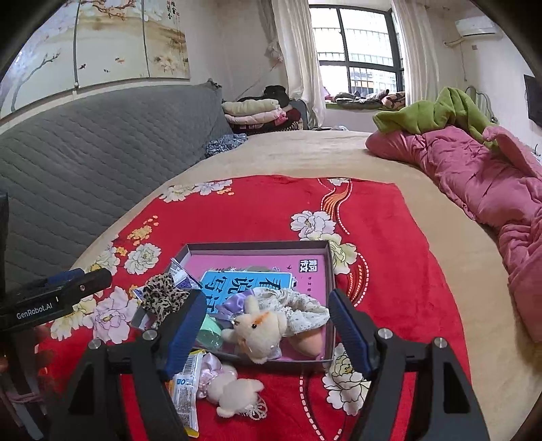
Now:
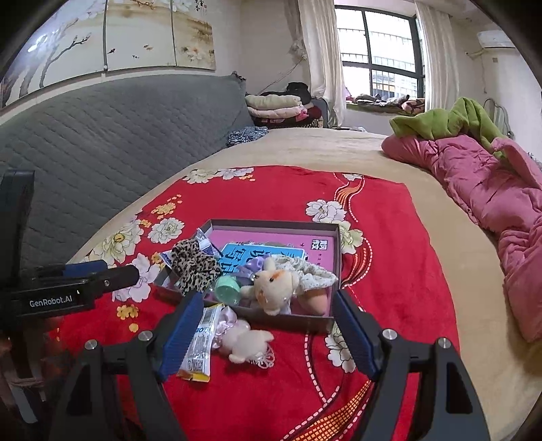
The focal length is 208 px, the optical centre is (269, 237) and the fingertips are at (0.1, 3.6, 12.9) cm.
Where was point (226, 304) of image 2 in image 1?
[207, 350]
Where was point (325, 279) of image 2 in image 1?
[317, 317]
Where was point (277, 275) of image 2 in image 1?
[261, 320]
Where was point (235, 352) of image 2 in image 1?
[222, 405]
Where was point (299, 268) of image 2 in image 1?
[286, 303]
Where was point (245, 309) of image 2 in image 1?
[228, 355]
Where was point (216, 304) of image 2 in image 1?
[197, 351]
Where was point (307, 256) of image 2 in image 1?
[295, 281]
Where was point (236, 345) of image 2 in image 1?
[222, 398]
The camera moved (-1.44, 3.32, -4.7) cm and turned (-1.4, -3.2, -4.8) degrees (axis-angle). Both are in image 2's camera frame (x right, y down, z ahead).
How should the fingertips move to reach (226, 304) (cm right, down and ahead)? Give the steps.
In image 1: (207, 350)
Lens distortion: too large to triangulate
Depth ≈ 27.4 cm
Right of the camera ≈ -5.9 cm
Down from the camera ≈ 9.3 cm
From the fingertips = (right, down, depth) - fingertips = (-5.9, 9.3, 27.4) - (0.1, 3.6, 12.9) = (-6.0, 5.7, 14.5) cm
Between the fingers? no
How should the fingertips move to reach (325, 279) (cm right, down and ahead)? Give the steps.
In image 1: (317, 317)
Lens distortion: too large to triangulate
Depth ≈ 25.6 cm
Right of the camera ≈ 7.2 cm
Down from the camera ≈ 5.4 cm
From the fingertips = (right, down, depth) - fingertips = (7.2, 5.4, 25.6) - (0.1, 3.6, 12.9) = (7.1, 1.8, 12.7) cm
Between the fingers? no
